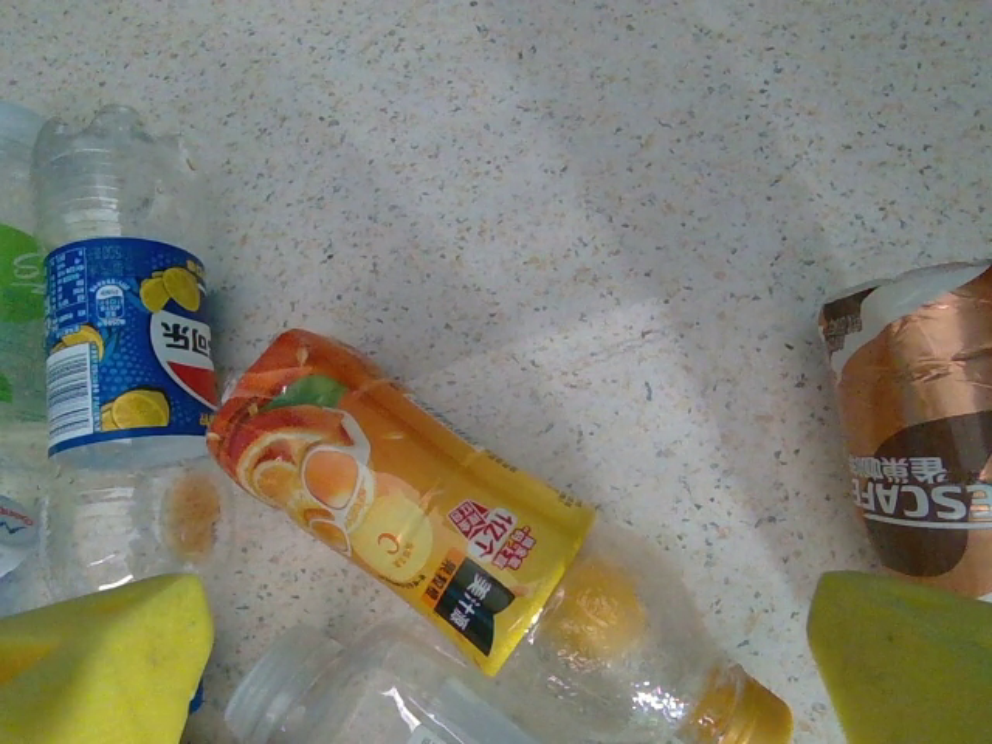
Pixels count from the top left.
From the camera's view, which side of the gripper is the brown coffee bottle at (923, 450) not on, right or left?
left

Should the camera pan left to bring the blue-labelled bottle at (124, 332) to the centre of the shot?
yes

Would a leftward swipe starting at the brown coffee bottle at (923, 450), as seen by the camera, head toward the blue-labelled bottle at (124, 332)?
yes

